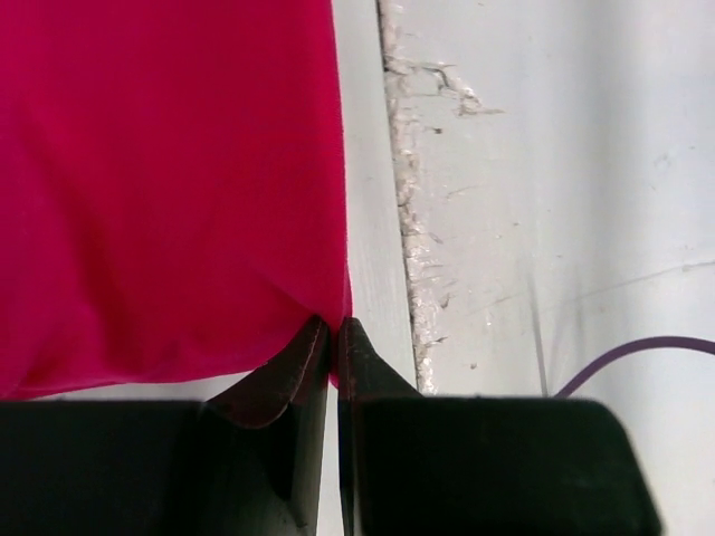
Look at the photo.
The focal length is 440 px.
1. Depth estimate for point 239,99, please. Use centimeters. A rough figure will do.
18 cm
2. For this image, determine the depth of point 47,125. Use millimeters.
164 mm
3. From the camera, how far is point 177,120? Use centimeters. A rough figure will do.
18 cm
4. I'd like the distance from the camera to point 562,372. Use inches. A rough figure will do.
14 in
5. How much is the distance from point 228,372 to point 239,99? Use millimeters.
117 mm
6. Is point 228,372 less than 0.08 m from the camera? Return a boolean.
False
